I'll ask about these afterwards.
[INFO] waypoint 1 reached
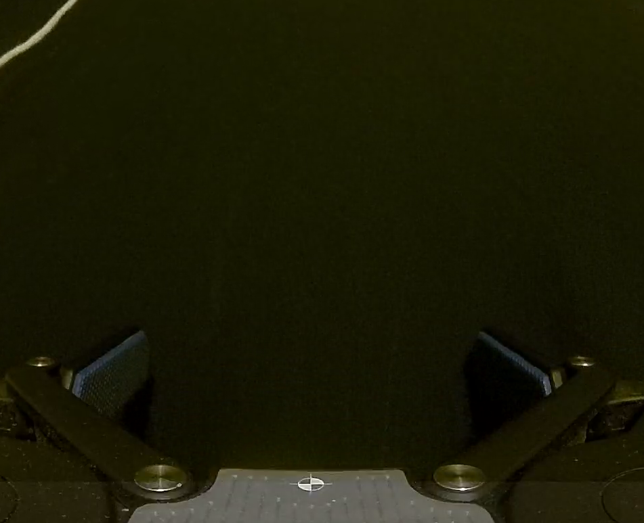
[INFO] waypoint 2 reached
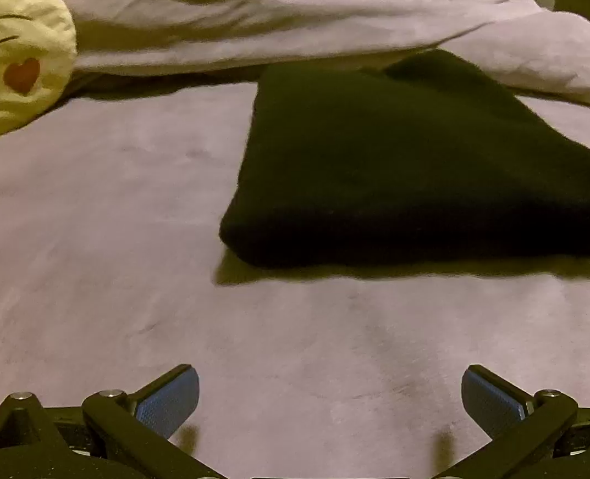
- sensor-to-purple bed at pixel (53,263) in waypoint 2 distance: 263 mm
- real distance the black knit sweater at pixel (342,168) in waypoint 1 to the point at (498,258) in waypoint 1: 70 mm
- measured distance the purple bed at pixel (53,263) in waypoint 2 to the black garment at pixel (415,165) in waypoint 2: 255 mm
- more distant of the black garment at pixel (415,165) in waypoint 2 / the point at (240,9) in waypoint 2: the point at (240,9) in waypoint 2
